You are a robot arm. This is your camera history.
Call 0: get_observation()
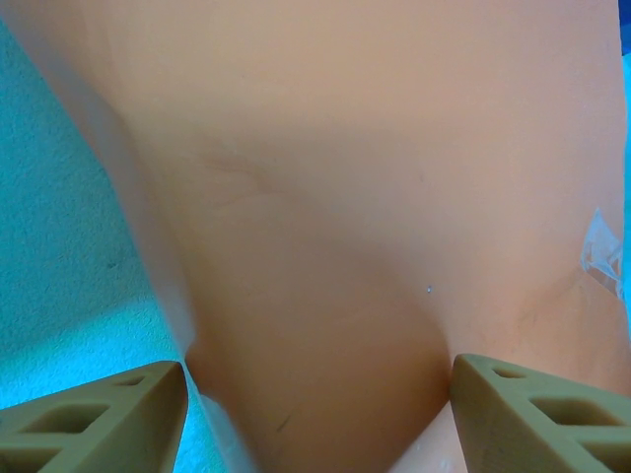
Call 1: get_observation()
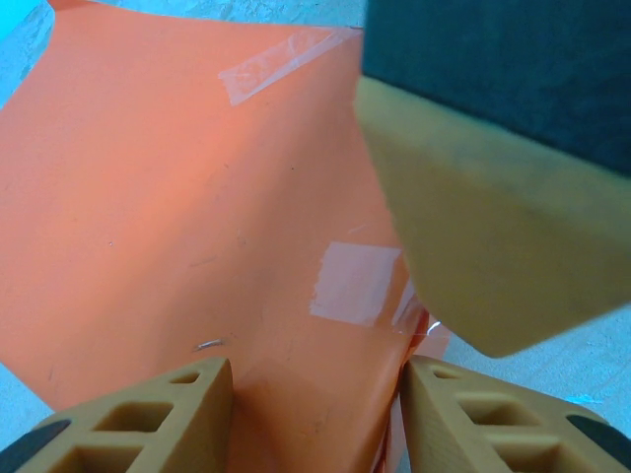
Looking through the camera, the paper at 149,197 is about 12 centimetres away.
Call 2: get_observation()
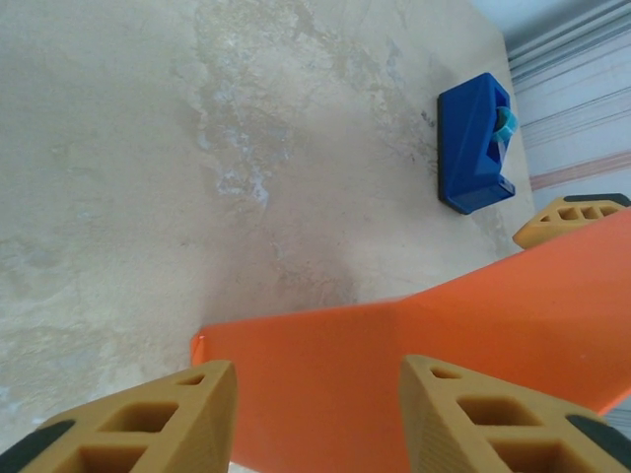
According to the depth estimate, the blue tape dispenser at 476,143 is 43 centimetres from the camera.
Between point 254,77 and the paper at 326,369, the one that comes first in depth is the paper at 326,369.
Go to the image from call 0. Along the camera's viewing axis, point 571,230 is 12 centimetres out.
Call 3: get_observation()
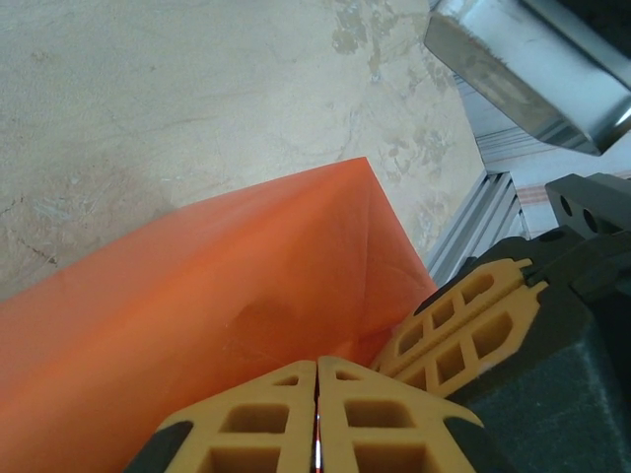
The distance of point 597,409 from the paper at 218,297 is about 7 centimetres.
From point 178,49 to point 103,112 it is 7 centimetres.
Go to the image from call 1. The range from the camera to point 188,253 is 11 centimetres.
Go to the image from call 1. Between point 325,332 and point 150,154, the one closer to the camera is point 325,332.
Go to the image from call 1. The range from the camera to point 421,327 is 8 centimetres.
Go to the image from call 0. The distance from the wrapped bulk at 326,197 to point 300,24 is 4 centimetres.
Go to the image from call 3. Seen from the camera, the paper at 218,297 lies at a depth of 8 centimetres.
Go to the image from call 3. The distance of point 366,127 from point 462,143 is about 21 centimetres.
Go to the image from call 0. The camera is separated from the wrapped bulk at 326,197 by 8 centimetres.
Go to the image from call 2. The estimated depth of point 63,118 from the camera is 20 centimetres.
